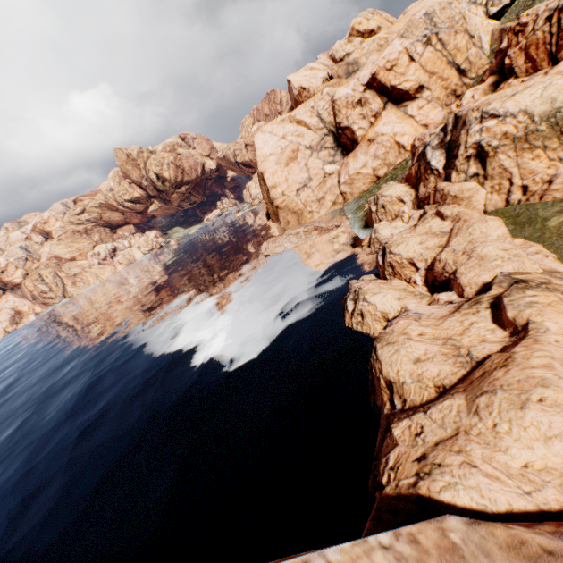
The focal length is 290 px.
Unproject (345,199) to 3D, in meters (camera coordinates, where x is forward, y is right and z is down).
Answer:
(52.65, 11.73, -15.03)

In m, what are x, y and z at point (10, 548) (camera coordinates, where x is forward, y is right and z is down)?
(16.93, -16.12, 15.85)

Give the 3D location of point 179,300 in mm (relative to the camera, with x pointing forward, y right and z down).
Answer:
(46764, -16758, 3152)

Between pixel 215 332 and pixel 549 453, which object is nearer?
pixel 549 453

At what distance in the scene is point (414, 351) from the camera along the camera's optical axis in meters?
11.3

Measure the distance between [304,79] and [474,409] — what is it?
8109cm

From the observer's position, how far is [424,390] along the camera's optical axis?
9997mm

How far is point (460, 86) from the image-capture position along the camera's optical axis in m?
50.8

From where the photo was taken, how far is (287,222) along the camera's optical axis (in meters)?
58.5

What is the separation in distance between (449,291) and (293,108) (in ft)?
253

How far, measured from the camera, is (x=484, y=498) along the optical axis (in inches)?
234

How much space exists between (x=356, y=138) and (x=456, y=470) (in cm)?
5880

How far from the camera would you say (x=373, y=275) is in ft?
84.5

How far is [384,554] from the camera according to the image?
16.3ft

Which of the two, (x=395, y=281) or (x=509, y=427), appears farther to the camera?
(x=395, y=281)

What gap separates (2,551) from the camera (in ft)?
55.6

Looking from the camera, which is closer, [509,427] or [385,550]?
[385,550]

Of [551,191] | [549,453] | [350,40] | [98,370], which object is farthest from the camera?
[350,40]

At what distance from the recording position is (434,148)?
86.5 feet

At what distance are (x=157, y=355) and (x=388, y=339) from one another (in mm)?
27116

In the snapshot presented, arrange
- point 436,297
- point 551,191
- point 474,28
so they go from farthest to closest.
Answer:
point 474,28
point 551,191
point 436,297

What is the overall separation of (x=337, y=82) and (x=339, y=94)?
7180mm

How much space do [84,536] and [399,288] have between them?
23799 millimetres
